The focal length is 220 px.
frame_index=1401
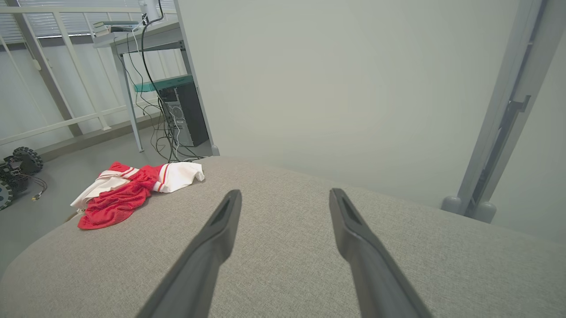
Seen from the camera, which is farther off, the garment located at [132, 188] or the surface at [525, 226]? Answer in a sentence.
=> The farther one is the surface at [525, 226].
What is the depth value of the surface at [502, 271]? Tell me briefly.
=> Around 23.7 centimetres.
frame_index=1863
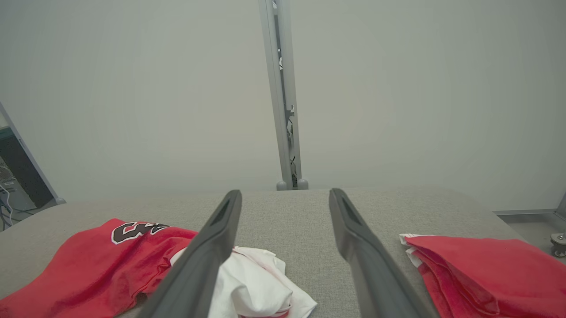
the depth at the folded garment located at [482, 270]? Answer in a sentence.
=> It's 20.4 centimetres away.
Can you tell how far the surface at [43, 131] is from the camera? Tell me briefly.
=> About 77.1 centimetres.
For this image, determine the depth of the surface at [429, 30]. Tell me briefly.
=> Maybe 54.6 centimetres.
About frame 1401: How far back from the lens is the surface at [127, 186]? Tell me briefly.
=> Close to 41.4 centimetres.
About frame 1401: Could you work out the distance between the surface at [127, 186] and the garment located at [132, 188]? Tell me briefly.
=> ~1.3 centimetres
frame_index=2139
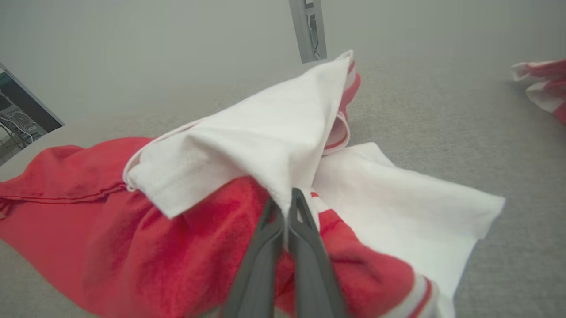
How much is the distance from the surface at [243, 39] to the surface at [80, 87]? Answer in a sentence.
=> I get 61.8 centimetres.
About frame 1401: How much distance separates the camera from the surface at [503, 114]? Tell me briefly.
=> Close to 44.3 centimetres.
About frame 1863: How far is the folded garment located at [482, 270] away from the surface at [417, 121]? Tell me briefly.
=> Straight line: 56.1 centimetres.
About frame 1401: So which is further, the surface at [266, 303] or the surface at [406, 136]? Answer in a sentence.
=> The surface at [406, 136], it's more distant.
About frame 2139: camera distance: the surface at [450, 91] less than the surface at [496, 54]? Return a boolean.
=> True
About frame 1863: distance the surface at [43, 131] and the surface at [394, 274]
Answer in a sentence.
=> I get 117.8 centimetres.
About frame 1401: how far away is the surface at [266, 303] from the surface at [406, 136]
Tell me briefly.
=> Close to 53.9 centimetres.
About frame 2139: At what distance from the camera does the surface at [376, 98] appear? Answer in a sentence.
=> That's 20.7 centimetres.
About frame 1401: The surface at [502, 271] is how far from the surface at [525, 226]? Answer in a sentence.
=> That's roughly 43.0 centimetres.
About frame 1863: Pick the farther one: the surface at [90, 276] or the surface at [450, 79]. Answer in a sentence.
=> The surface at [450, 79] is the more distant one.
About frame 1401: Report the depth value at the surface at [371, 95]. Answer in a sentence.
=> I'd say 57.6 centimetres.
